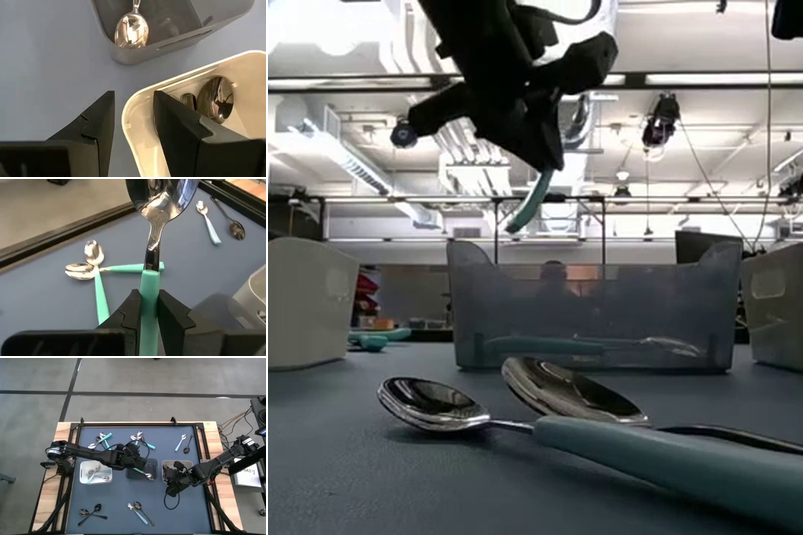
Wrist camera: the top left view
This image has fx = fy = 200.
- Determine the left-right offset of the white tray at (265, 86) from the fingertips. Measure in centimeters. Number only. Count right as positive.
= 12.1
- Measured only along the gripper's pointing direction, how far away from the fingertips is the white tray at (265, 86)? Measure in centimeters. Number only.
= 6.5
